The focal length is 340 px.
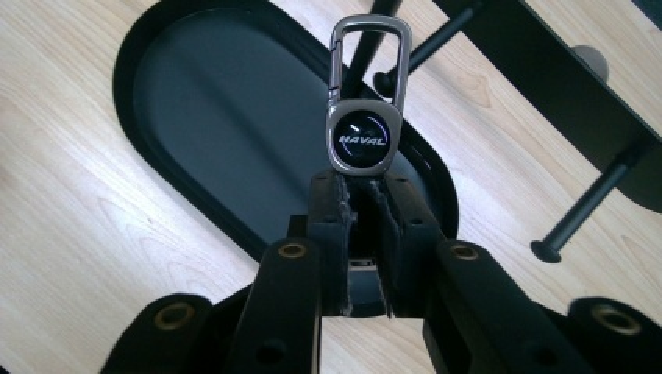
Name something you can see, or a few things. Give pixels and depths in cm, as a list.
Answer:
- rack peg (583,211): 9.9 cm

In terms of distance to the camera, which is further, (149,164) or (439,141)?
(439,141)

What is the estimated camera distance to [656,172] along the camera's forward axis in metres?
0.100

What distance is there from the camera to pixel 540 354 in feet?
0.160

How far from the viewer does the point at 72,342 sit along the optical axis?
0.263 m

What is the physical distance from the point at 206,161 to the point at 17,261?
0.164 m

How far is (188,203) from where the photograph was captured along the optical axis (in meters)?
0.274

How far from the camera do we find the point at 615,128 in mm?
99

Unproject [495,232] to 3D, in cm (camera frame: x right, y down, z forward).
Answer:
(14.5, 4.1, 29.7)

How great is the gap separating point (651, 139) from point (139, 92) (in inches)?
12.11

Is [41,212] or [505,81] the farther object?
[505,81]

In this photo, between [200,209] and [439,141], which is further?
[439,141]

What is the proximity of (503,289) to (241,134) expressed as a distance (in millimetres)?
248

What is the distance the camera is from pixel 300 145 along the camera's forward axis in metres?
0.281

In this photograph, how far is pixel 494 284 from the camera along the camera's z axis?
62 mm

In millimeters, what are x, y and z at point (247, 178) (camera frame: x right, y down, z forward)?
(-68, -7, 277)

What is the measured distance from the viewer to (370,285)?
0.279 metres

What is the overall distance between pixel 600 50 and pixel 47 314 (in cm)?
52.5
